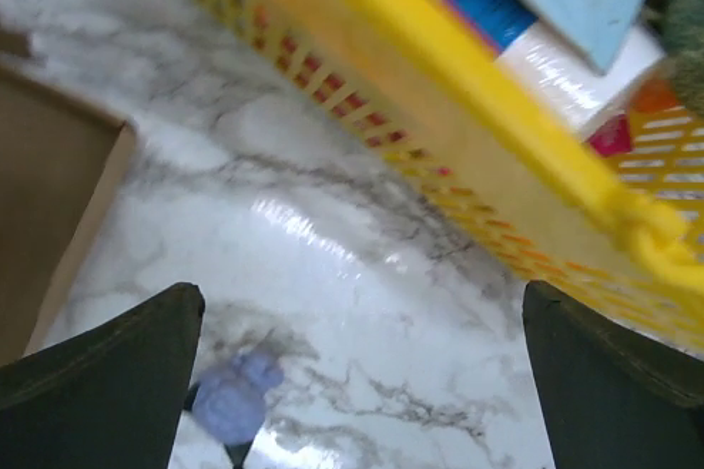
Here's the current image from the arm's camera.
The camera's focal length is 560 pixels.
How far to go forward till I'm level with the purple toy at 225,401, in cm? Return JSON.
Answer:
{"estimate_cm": 4.8}
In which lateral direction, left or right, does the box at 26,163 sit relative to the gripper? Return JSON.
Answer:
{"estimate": "left"}
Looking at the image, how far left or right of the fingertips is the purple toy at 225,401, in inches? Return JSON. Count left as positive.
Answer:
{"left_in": 3.3}
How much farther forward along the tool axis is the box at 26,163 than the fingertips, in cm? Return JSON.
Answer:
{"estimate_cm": 15.6}
